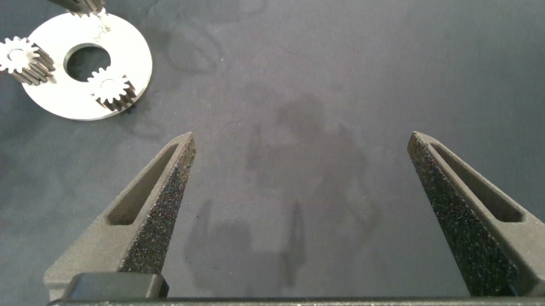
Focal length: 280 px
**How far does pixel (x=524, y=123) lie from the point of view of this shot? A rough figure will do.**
Roughly 0.40 m.

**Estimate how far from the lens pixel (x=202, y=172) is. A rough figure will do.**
Roughly 0.32 m.

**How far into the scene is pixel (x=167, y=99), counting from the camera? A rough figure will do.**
Roughly 0.33 m.

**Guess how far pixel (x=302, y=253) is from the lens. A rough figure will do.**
Roughly 0.31 m.

